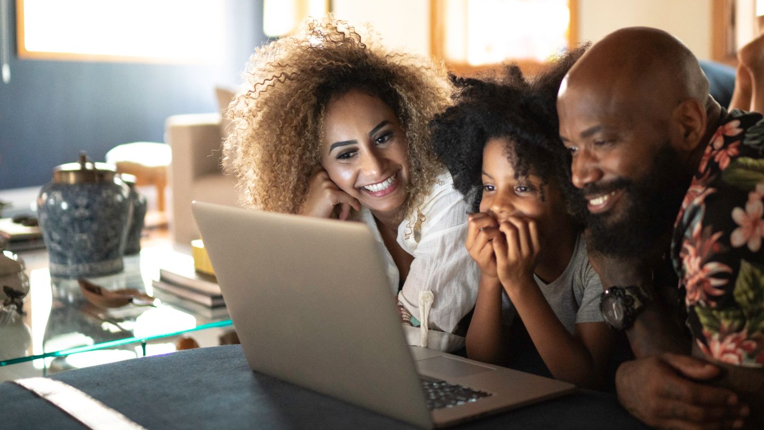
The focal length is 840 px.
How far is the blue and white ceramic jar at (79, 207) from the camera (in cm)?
206.2
